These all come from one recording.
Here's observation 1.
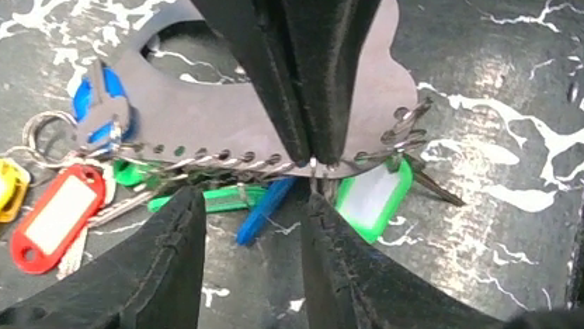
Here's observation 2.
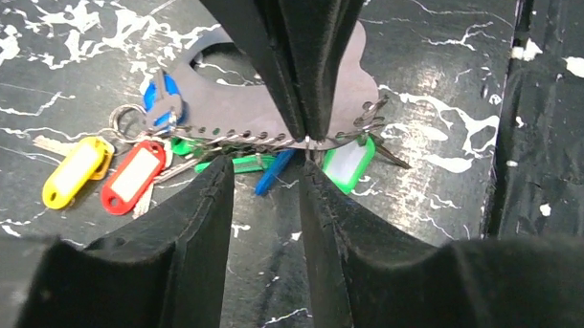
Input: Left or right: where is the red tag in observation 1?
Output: left
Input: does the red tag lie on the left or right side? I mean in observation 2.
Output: left
